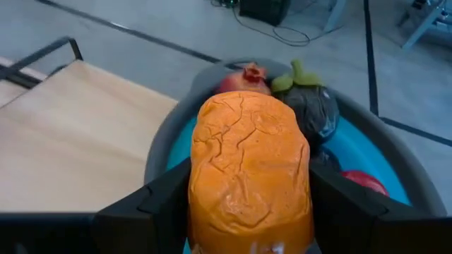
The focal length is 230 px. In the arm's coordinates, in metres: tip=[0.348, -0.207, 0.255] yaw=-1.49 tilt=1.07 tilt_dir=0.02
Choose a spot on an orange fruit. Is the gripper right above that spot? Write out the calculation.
Orange fruit: pixel (246, 205)
Spot straight below the gripper: (248, 168)
Error right in the image ≈ -0.007 m
Error up in the image ≈ -0.029 m
Image right, in the arm's axes = (cos(yaw), sin(yaw)) = (cos(-1.49), sin(-1.49)) = (0.081, -0.997)
Image up, in the arm's axes = (-sin(yaw), cos(yaw)) = (0.997, 0.081)
Move = error right × image right + error up × image up = -0.007 × (0.081, -0.997) + (-0.029) × (0.997, 0.081) = (-0.029, 0.005) m
New position = tip + move = (0.348, -0.207) + (-0.029, 0.005) = (0.319, -0.202) m
Length of the move = √((-0.029)² + 0.005²) = 0.029 m
Lined up (within 0.02 m)? 0.029 ≥ 0.02, so no
